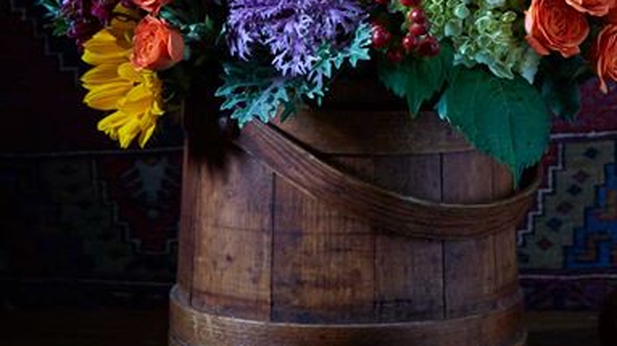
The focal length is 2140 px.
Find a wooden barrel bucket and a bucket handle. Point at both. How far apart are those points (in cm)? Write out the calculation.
Wooden barrel bucket: pixel (340, 269), depth ≈ 146.6 cm
Bucket handle: pixel (380, 198), depth ≈ 145.2 cm
Offset across the image ≈ 5.7 cm
Depth offset = 146.6 − 145.2 = 1.4 cm
Total distance = √(offset across the image² + depth offset²) = √(5.7² + 1.4²) = 5.9 cm
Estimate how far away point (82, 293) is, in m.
1.93
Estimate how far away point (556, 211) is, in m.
1.91
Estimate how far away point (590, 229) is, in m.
1.91
